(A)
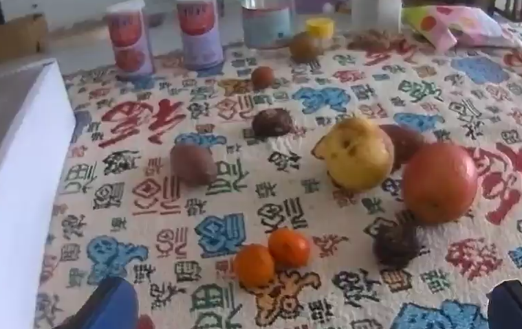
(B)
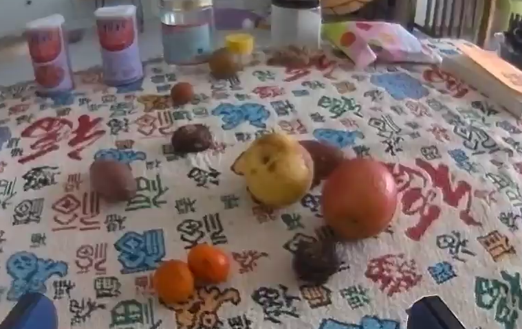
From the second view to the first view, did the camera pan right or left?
left

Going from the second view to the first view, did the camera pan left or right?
left

